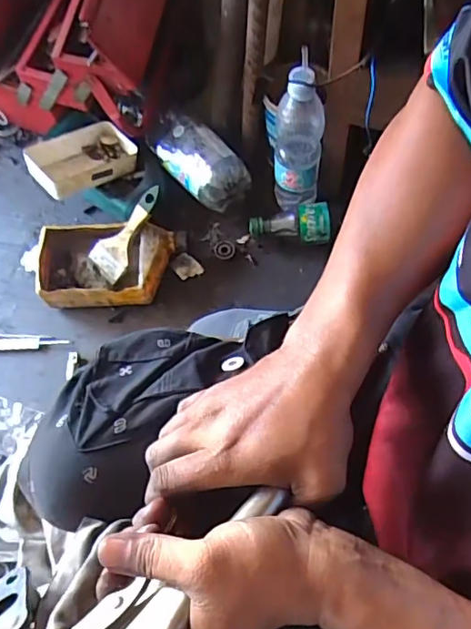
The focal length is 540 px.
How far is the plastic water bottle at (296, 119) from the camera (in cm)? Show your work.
Edge pixels: (306, 46), (293, 211)
True span across the line of sight ≈ 23.2 cm
Apparent span = √((306 - 293)² + (211 - 46)²) = 166 px
Distance from the camera = focal length · true span / apparent span = 540 · 23.2 / 166 = 75.5 cm
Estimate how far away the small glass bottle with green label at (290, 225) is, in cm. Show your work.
Edge pixels: (248, 223), (331, 223)
True span across the line of sight ≈ 12.7 cm
Apparent span = 331 - 248 = 83 px
Distance from the camera = focal length · true span / apparent span = 540 · 12.7 / 83 = 82.6 cm
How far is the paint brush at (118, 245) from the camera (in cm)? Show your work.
Edge pixels: (158, 186), (92, 268)
True span across the line of sight ≈ 15.7 cm
Apparent span = √((158 - 92)² + (268 - 186)²) = 105 px
Distance from the camera = focal length · true span / apparent span = 540 · 15.7 / 105 = 80.7 cm
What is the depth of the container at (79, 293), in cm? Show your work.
Edge pixels: (36, 267), (168, 265)
True span across the line of sight ≈ 19.9 cm
Apparent span = √((168 - 36)² + (267 - 265)²) = 132 px
Distance from the camera = focal length · true span / apparent span = 540 · 19.9 / 132 = 81.4 cm
